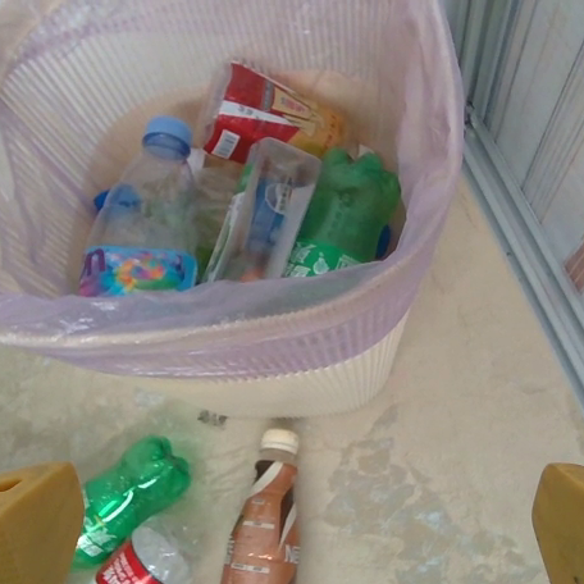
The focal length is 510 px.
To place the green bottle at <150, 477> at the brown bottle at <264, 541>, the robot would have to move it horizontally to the right in the image.
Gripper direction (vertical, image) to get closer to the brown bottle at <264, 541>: down.
